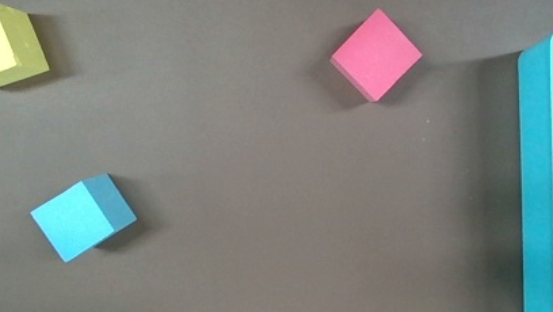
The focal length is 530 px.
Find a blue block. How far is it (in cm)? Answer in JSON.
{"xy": [90, 212], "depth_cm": 49.2}
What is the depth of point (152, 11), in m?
0.523
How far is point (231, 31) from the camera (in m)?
0.528
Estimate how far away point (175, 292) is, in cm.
57.0
